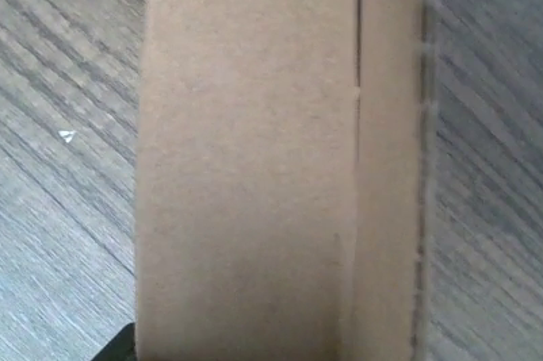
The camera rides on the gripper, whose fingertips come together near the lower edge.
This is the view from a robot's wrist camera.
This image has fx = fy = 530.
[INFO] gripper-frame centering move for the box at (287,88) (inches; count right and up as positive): 0.3, 1.8
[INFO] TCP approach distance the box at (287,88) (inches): 0.5
